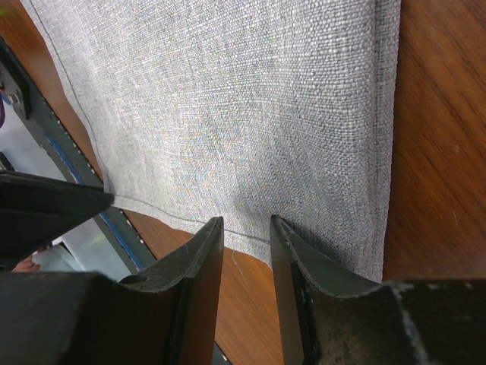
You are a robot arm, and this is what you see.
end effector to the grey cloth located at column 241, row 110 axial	2.9 cm
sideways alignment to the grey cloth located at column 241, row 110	left: 0.2 cm
